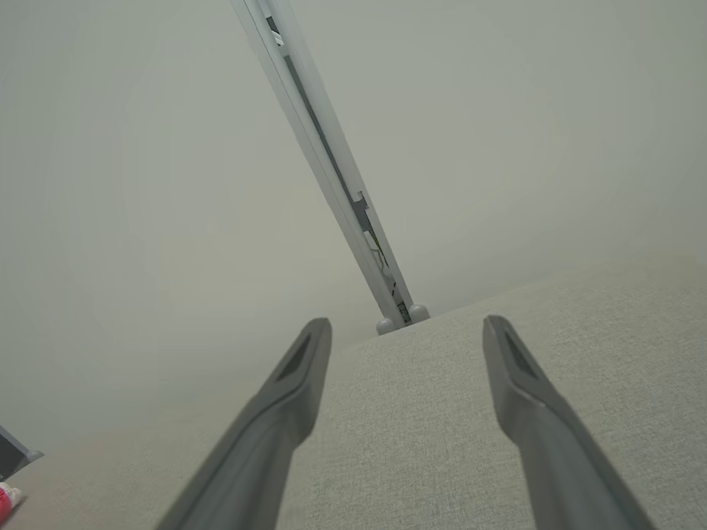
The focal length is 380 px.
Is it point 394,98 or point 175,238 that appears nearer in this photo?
point 394,98

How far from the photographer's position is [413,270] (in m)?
0.762

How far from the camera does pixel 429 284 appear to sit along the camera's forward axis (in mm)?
770

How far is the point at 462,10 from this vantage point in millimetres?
586

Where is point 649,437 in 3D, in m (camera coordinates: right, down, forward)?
(0.198, 0.116, 0.220)

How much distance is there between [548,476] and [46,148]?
88.2 cm

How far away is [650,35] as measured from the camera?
0.563m

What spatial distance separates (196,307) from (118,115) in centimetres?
36.1

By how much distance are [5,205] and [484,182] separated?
2.841 ft

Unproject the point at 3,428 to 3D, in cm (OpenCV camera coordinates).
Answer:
(-84.6, 39.6, 95.6)

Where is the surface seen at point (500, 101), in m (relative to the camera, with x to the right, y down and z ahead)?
(0.245, -0.275, 0.626)

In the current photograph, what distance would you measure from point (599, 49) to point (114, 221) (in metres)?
0.890

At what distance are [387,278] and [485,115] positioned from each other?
351 mm

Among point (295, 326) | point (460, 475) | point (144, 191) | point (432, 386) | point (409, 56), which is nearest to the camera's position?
point (460, 475)

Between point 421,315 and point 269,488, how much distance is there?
0.737m

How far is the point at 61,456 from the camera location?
0.587m

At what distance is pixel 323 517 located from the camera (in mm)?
271

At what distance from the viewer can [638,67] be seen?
0.582m

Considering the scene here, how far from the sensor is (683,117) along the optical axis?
1.964ft

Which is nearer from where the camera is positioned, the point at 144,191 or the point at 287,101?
the point at 287,101

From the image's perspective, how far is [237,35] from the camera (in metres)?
0.626

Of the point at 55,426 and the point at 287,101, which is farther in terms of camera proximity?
the point at 55,426

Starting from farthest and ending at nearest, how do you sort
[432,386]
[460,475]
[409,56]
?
1. [409,56]
2. [432,386]
3. [460,475]
